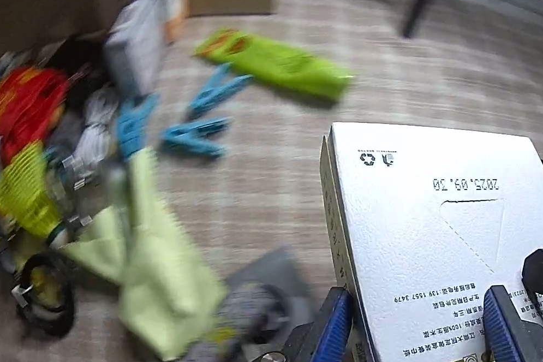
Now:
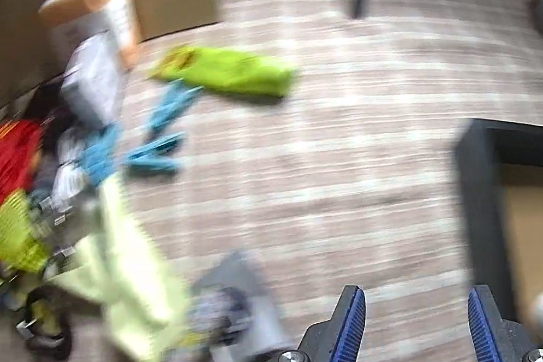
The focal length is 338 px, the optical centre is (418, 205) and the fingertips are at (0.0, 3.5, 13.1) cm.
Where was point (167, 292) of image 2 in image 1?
[196, 281]
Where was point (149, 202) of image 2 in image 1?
[183, 183]
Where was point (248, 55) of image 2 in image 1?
[304, 54]
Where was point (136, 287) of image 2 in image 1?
[162, 271]
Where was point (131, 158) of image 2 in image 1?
[170, 134]
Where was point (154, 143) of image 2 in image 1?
[196, 124]
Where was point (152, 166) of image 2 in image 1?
[193, 147]
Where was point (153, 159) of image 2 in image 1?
[195, 140]
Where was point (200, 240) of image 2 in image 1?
[237, 232]
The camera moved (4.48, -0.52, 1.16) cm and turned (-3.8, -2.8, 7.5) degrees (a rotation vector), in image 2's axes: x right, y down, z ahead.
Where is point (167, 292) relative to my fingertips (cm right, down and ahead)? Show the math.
Match in image 1: (196, 281)
Lens distortion: too large to triangulate
Depth ≈ 18.2 cm
Right of the camera ≈ -17.6 cm
Down from the camera ≈ 6.1 cm
From the fingertips = (right, down, depth) - fingertips = (-17.6, 6.1, 18.2) - (0.0, 3.5, 13.1) = (-17.6, 2.6, 5.1) cm
Would closing now pinch that exact spot? no
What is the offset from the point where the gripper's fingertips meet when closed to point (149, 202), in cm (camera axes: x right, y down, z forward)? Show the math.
Match in image 1: (183, 183)
Lens distortion: too large to triangulate
Depth ≈ 19.9 cm
Right of the camera ≈ -20.8 cm
Down from the camera ≈ -0.2 cm
From the fingertips = (right, down, depth) - fingertips = (-20.8, -0.2, 19.9) - (0.0, 3.5, 13.1) = (-20.8, -3.7, 6.8) cm
Would closing now pinch that exact spot? no
